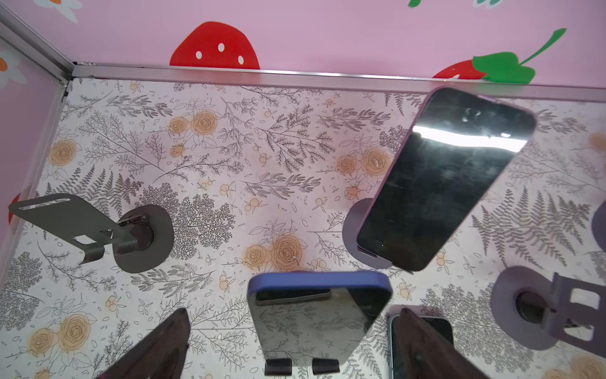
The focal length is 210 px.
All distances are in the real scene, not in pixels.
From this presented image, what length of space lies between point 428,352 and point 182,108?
0.384 metres

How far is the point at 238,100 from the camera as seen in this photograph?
33.1 cm

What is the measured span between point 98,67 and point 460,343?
2.178 ft

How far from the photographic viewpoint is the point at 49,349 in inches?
10.31

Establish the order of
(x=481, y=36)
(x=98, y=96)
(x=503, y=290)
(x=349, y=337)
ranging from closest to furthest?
(x=349, y=337) < (x=503, y=290) < (x=481, y=36) < (x=98, y=96)

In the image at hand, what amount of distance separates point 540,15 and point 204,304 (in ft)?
1.727

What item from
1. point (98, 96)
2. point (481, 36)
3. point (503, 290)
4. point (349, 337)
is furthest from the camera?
point (98, 96)

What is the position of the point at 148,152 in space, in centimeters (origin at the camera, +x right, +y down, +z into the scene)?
(-21.7, -6.4, 31.6)

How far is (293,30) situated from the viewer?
11.70 inches

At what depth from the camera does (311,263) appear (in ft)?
0.903

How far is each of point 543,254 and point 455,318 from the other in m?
0.140

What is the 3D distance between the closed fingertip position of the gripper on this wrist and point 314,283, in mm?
18

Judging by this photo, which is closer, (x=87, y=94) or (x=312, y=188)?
(x=312, y=188)

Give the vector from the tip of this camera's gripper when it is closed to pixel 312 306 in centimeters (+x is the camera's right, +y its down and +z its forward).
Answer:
(1.0, 0.0, 1.3)

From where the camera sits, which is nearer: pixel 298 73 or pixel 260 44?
pixel 260 44

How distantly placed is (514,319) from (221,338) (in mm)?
355

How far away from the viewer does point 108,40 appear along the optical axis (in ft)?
1.088

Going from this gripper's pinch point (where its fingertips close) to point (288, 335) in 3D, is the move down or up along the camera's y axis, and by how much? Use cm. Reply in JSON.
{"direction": "down", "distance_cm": 3.0}

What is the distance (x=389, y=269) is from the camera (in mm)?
271

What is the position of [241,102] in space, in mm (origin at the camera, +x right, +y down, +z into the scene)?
(-83, -139, 330)

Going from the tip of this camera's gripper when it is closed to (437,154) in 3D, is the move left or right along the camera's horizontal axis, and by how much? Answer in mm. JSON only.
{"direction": "right", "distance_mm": 111}

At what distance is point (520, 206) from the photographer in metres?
0.284

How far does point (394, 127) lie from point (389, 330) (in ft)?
0.833

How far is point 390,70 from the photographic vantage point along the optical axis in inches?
13.49

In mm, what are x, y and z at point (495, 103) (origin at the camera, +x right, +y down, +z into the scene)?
(134, -59, 141)

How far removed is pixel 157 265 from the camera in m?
0.280

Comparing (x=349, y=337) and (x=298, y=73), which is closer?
(x=349, y=337)
